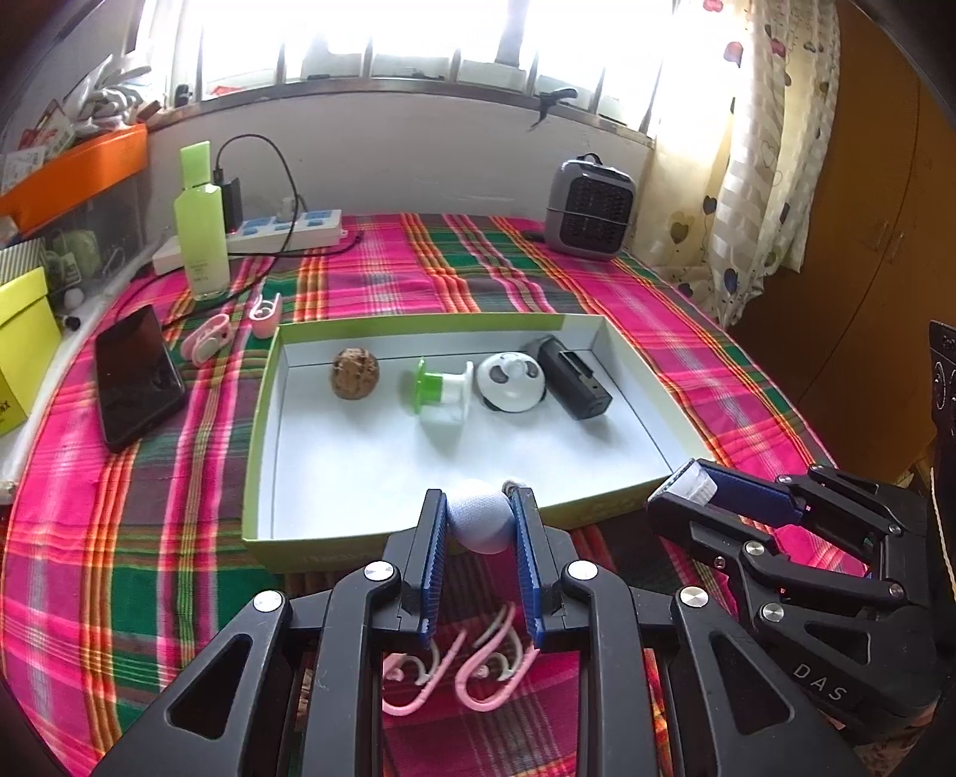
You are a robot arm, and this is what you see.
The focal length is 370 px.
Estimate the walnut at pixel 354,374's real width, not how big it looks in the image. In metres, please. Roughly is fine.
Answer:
0.03 metres
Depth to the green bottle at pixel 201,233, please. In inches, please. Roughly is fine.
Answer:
I'd estimate 9 inches.
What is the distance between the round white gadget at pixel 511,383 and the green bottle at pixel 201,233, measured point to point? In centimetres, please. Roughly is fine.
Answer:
30 centimetres
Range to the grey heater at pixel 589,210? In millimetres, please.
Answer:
It's 406 millimetres away.
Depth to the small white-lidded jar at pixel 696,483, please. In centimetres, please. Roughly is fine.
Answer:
12 centimetres or so.
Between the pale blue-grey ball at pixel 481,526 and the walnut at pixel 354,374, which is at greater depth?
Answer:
The farther one is the walnut.
